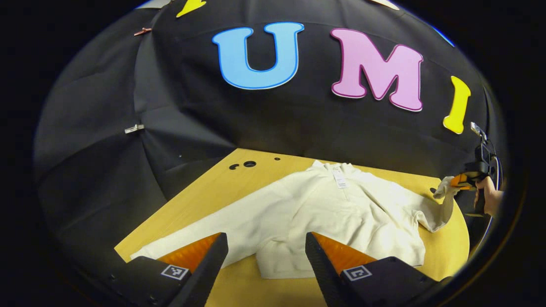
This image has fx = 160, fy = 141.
At what distance from the camera does pixel <172, 161> appear?
1. 47.9 cm
2. 73.8 cm
2
Measured from the camera, is pixel <362, 89> farther than pixel <213, 62>?
1. No
2. Yes
1
Which one is less deep in the scene, pixel <299, 78> or pixel <298, 282>?
1. pixel <299, 78>
2. pixel <298, 282>
2
From the camera, how far is pixel <293, 122>?
1. 60.2 cm
2. 30.7 cm
3. 117.8 cm
4. 230.5 cm
1
